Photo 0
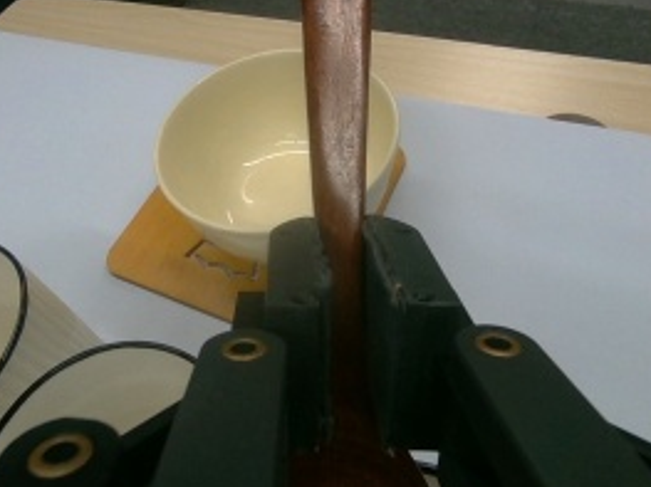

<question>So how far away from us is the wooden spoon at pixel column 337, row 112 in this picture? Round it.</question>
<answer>~10 cm</answer>
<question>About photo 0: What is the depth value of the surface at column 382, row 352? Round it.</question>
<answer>~8 cm</answer>
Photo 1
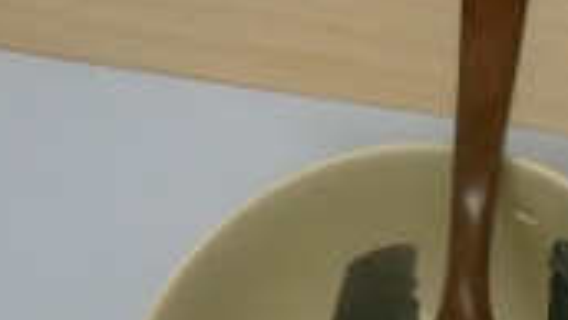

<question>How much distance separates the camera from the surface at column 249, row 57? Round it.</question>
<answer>~33 cm</answer>
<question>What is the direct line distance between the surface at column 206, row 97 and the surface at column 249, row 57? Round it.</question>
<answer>~4 cm</answer>
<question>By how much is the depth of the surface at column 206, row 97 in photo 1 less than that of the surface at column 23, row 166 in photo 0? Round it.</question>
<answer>7 cm</answer>
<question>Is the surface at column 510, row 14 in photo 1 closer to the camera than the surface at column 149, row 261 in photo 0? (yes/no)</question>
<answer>yes</answer>
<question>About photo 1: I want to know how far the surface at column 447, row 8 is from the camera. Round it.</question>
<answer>~30 cm</answer>
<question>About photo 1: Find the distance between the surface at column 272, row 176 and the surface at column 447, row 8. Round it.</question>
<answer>~11 cm</answer>
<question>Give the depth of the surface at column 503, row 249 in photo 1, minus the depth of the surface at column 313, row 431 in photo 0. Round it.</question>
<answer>8 cm</answer>
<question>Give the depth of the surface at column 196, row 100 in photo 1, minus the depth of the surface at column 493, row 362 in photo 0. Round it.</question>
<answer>22 cm</answer>
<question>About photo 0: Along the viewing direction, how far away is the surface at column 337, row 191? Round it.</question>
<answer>~10 cm</answer>
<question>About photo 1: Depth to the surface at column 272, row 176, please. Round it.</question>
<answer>~26 cm</answer>
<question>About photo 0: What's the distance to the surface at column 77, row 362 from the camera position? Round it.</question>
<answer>~17 cm</answer>
